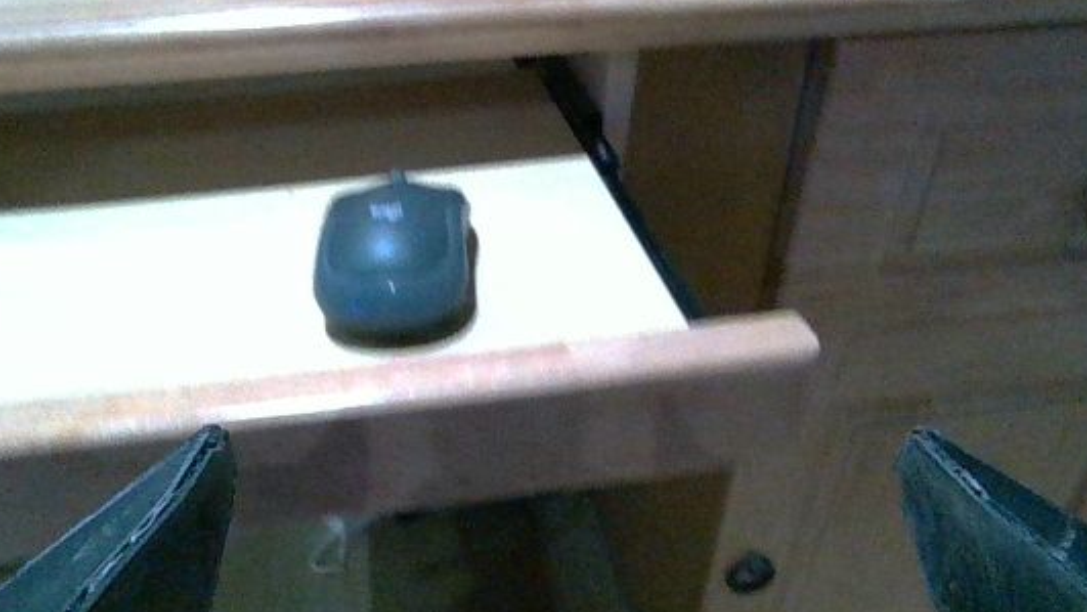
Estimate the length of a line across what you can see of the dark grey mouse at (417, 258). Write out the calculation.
Real size ~ 5.7 cm
Edge pixels: (316, 258), (475, 258)
Apparent size = 475 - 316 = 159 px
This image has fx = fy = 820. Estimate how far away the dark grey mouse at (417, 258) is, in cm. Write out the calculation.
Distance from the camera = focal length * real size / apparent size = 820 * 5.7 / 159 = 29.4 cm
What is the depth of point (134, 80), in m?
0.356
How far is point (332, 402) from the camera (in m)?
0.237
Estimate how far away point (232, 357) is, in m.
0.280
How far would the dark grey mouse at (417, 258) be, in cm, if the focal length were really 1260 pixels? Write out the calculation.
Distance from the camera = focal length * real size / apparent size = 1260 * 5.7 / 159 = 45.2 cm
